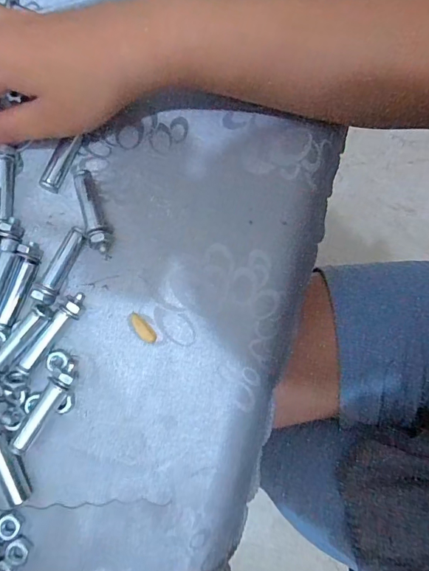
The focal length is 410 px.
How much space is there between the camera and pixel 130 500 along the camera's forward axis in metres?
0.230

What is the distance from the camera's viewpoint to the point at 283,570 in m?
0.930

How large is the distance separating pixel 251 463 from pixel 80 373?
11.7 centimetres

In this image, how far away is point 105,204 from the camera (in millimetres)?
267

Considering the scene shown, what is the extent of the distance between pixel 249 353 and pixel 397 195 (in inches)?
38.14

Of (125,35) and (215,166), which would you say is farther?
(215,166)

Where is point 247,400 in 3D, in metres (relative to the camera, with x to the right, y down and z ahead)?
(0.019, 0.069, 0.248)

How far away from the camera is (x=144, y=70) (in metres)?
0.223

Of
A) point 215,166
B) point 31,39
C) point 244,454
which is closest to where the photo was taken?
point 31,39

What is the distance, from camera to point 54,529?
0.226 m

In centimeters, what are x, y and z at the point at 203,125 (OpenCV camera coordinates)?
(-0.8, -10.7, 27.8)

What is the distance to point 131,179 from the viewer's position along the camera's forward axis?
27.1 cm

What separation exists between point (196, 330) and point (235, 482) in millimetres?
91

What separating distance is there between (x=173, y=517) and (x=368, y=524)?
23.9cm

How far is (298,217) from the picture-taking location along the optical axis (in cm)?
27.1

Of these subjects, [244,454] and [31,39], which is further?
[244,454]

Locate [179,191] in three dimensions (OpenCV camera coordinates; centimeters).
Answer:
(-2.4, -6.1, 27.0)

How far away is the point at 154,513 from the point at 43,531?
63 mm

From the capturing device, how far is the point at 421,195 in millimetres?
1069

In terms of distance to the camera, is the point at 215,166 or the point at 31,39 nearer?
the point at 31,39

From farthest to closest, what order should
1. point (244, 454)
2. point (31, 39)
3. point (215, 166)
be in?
point (215, 166)
point (244, 454)
point (31, 39)

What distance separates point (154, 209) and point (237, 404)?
0.433 ft

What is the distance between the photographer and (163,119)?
0.911ft
